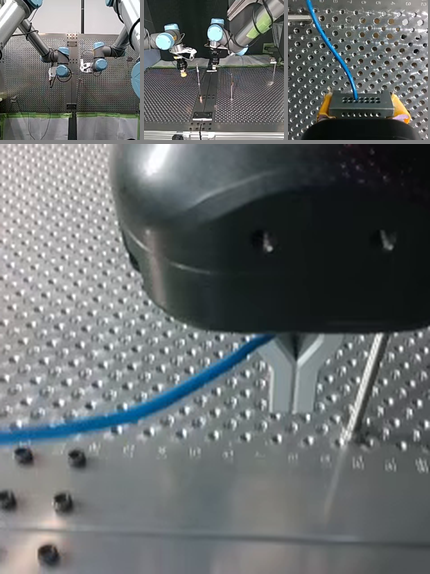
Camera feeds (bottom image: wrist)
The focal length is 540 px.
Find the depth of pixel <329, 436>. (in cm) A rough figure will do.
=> Somewhere near 34 cm.
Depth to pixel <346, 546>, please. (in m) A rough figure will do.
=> I'd estimate 0.28 m.
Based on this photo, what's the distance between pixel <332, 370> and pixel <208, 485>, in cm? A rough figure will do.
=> Around 14 cm.
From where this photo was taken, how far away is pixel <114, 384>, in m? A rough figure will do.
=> 0.37 m or so.
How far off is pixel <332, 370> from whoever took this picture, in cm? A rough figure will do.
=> 39 cm or so.
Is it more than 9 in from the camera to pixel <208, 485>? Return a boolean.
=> True
